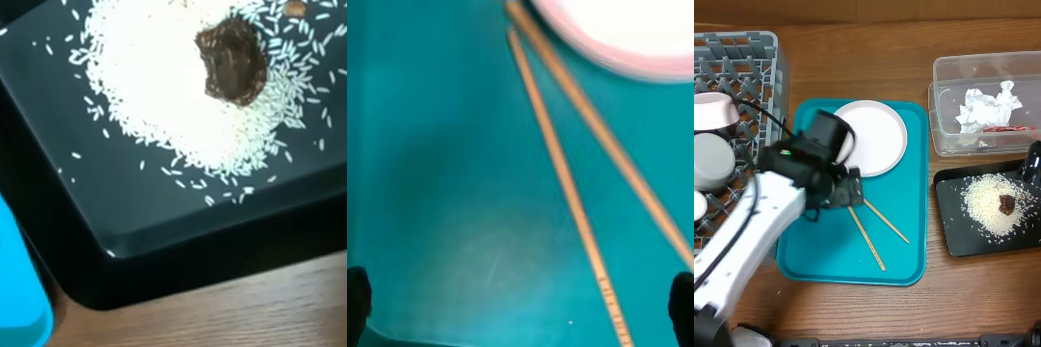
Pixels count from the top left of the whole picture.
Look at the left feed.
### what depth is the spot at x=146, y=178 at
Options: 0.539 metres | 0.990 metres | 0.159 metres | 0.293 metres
0.293 metres

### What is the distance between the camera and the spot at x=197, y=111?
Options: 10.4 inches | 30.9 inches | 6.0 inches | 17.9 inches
10.4 inches

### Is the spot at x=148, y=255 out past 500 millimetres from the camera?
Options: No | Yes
No

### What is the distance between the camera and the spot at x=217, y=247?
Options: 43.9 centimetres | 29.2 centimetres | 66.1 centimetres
29.2 centimetres

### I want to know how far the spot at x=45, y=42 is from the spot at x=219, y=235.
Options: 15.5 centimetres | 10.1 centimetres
15.5 centimetres

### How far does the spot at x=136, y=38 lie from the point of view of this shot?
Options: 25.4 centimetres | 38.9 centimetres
25.4 centimetres

